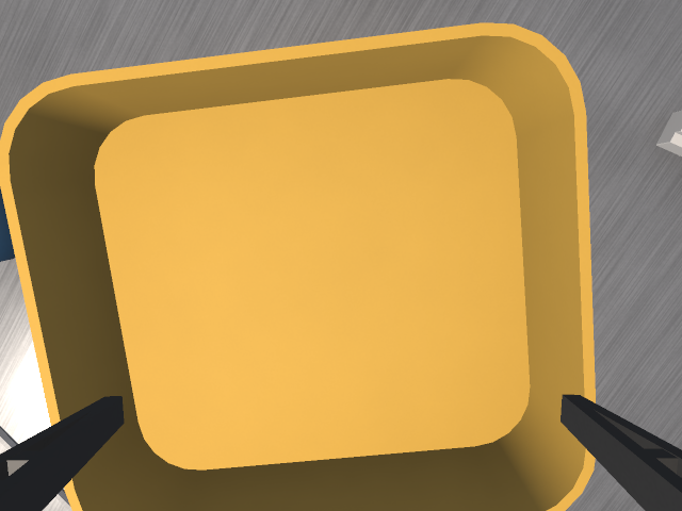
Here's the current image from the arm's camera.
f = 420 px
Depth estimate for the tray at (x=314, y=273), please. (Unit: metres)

0.149 m.

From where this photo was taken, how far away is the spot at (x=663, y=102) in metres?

0.141 m.

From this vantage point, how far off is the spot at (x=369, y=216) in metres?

0.146 m.

